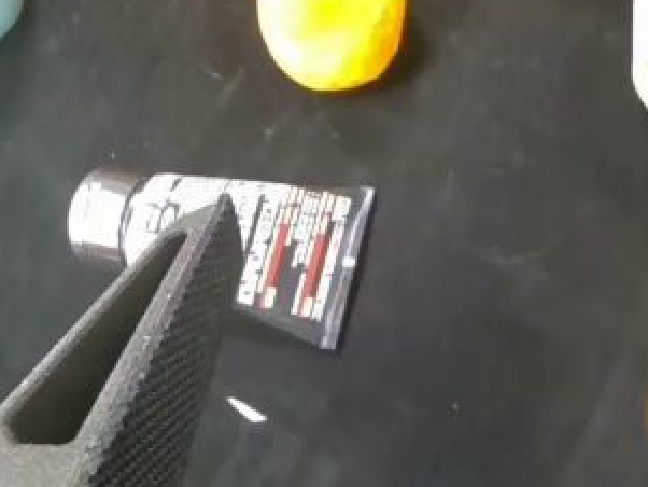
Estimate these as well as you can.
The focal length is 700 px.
Prompt: Which one is deeper in the image, the spot at pixel (547, 59) or the spot at pixel (173, 416)?
Response: The spot at pixel (547, 59) is deeper.

Prompt: Check: the spot at pixel (268, 427) nearer than 15 cm to camera? Yes or no?
Response: No

Prompt: Is the spot at pixel (636, 360) nearer the camera than the spot at pixel (513, 128), or is it the reverse?
Response: The spot at pixel (636, 360) sits closer.

Prompt: How far does the camera sit from the spot at pixel (216, 444) in centimetres? A rough figure will do.
Response: Roughly 33 cm from the viewpoint.

Prompt: Tell me the distance from the viewpoint to the spot at pixel (13, 216). (in centimetres) A rough figure will do.
Response: It's 42 cm away.

